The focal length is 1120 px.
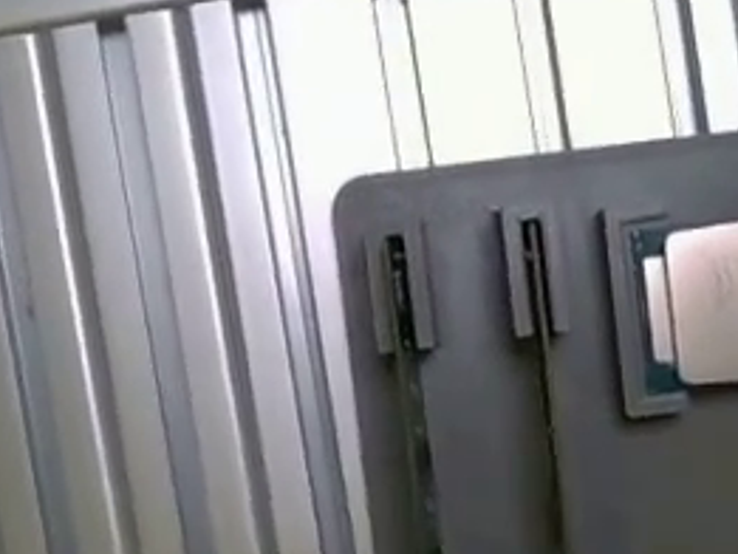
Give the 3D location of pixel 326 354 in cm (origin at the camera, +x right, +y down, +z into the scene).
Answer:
(-1.2, 2.3, 31.9)

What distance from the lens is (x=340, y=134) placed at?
1.059 feet

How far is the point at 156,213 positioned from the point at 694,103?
6.20 inches

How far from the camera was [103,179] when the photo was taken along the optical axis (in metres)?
0.326

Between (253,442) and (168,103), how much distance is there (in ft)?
0.328

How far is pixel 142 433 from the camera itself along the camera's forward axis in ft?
1.054

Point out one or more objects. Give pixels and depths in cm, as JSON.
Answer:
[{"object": "grey tray", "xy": [705, 535], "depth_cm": 30.5}]

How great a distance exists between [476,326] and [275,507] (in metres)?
0.078

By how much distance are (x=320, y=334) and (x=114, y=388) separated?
61 mm

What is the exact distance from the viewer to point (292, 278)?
0.321 meters

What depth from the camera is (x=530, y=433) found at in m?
0.309

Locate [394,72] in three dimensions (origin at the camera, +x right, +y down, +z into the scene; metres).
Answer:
(0.008, -0.058, 0.326)

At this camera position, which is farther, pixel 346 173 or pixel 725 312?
pixel 346 173

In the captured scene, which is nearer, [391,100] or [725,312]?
[725,312]

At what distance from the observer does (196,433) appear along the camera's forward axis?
1.052ft

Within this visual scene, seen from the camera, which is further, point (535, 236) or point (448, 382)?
point (448, 382)

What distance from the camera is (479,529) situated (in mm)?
308

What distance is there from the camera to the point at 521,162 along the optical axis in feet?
1.030
